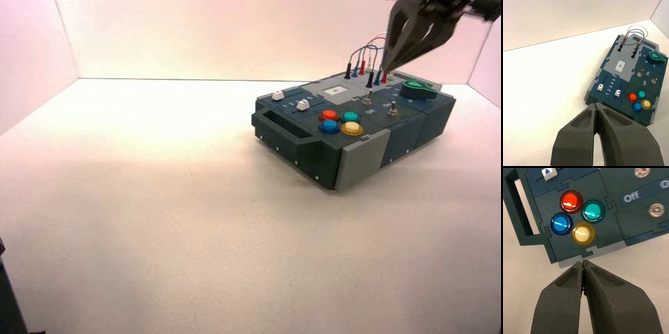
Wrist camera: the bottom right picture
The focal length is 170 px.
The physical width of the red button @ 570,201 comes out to 3.2 centimetres.
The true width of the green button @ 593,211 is 3.1 centimetres.
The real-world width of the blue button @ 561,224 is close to 3.1 centimetres.
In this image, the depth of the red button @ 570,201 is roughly 23.2 centimetres.
